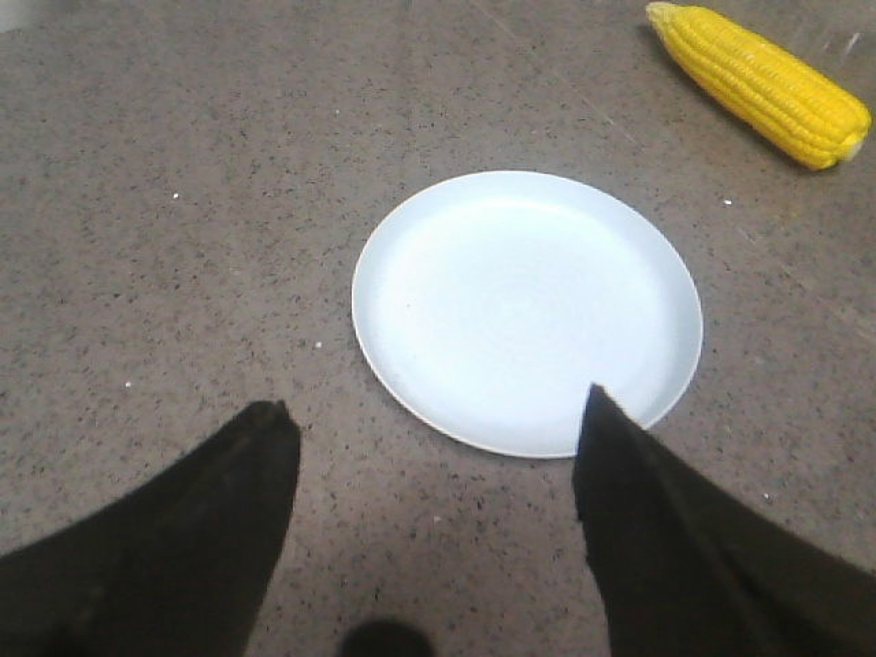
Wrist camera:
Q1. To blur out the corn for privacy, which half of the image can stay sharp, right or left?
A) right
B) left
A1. B) left

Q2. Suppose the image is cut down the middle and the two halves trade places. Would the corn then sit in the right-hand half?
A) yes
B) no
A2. B) no

